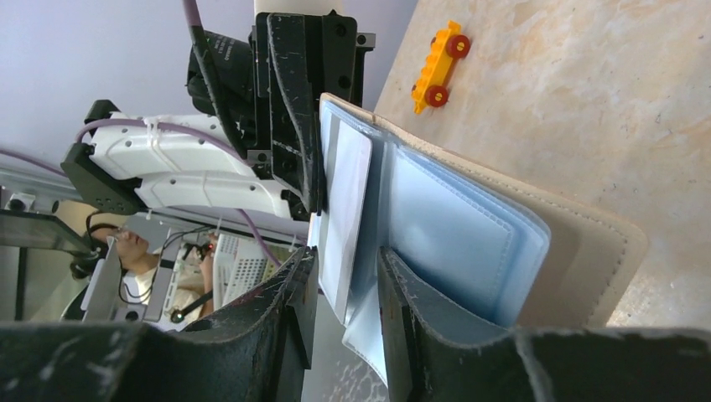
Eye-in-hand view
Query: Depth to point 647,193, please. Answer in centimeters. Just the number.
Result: 21.8
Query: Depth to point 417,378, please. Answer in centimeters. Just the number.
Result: 6.7
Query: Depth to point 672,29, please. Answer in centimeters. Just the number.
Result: 22.8
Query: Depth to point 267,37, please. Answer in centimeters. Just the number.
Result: 22.0
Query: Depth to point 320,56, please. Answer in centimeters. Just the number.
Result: 21.4
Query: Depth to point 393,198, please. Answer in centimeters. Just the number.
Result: 13.9
